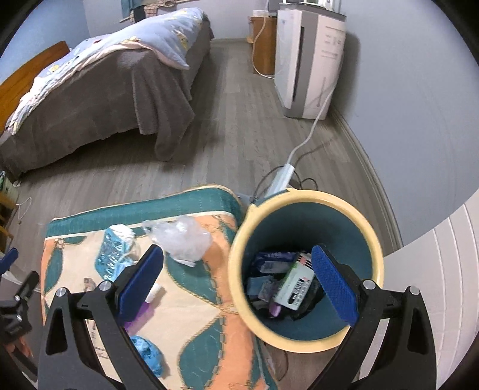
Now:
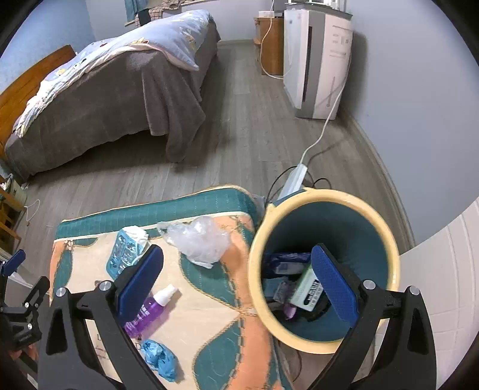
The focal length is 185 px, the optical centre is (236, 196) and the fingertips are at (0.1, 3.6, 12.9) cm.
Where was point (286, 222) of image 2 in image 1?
[268, 222]
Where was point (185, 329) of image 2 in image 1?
[169, 326]
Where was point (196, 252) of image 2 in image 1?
[178, 251]
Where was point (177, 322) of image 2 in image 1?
[162, 319]
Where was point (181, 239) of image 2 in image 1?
[165, 237]
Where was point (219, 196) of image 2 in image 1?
[202, 196]
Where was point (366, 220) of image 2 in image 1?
[350, 220]
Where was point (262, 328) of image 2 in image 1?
[243, 326]
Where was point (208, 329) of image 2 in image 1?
[192, 326]
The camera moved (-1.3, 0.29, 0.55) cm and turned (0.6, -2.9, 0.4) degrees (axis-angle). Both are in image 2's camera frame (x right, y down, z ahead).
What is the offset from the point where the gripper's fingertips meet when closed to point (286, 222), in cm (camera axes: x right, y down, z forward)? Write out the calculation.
Same point in image 1: (268, 222)
Lens distortion: small
Corrected for the turn = (268, 222) rotated by (-0.6, 2.9, -0.4) degrees = (278, 224)
Disparity in x = 278 − 286 = -8 px, too small to triangulate
Depth ≈ 29.5 cm
Right of the camera ≈ 8.1 cm
Down from the camera ≈ 4.3 cm
Offset = (right, down, depth) − fingertips = (8.1, 4.3, 29.5) − (0.1, 3.6, 12.9) = (8.0, 0.7, 16.6) cm
Between the fingers? no
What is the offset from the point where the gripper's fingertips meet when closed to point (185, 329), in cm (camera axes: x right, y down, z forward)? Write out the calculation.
Same point in image 1: (169, 326)
Lens distortion: too large to triangulate
Depth ≈ 21.2 cm
Right of the camera ≈ -7.6 cm
Down from the camera ≈ 19.6 cm
Offset = (right, down, depth) − fingertips = (-7.6, 19.6, 21.2) − (0.1, 3.6, 12.9) = (-7.7, 16.0, 8.3) cm
Between the fingers? no
